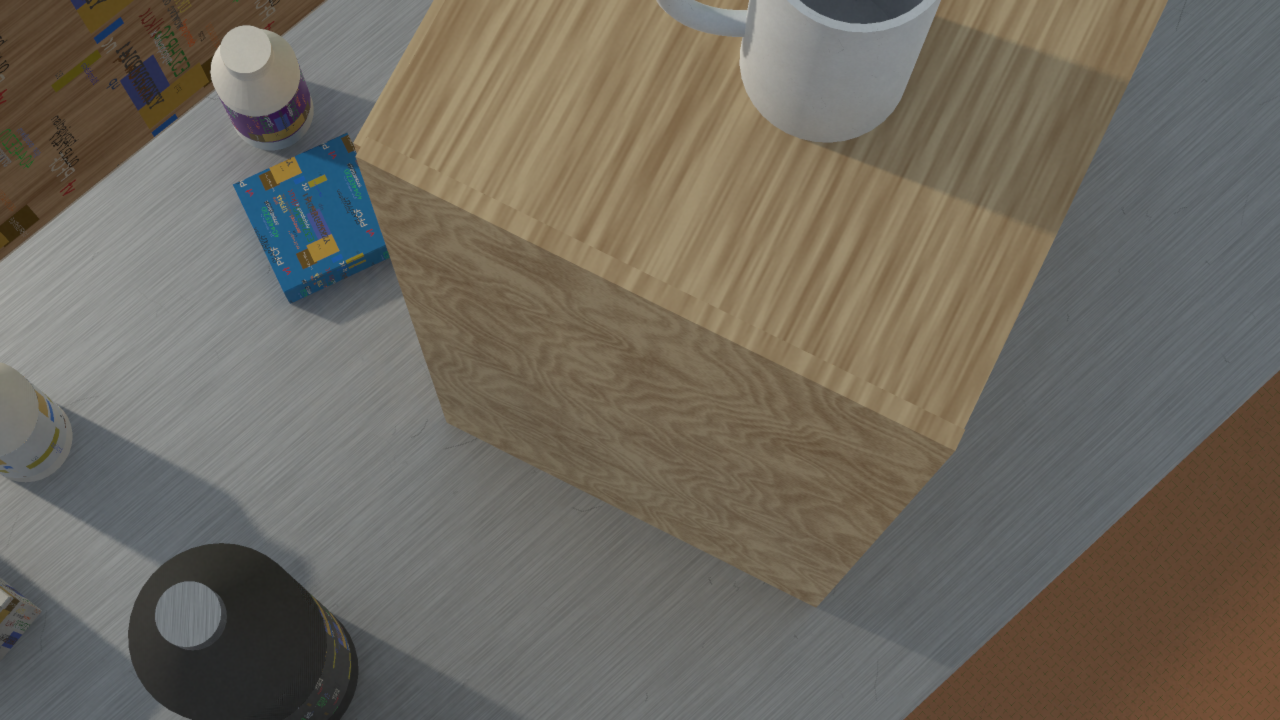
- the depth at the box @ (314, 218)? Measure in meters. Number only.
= 1.31
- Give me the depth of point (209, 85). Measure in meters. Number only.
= 2.21
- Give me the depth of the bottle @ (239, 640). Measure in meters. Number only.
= 1.00
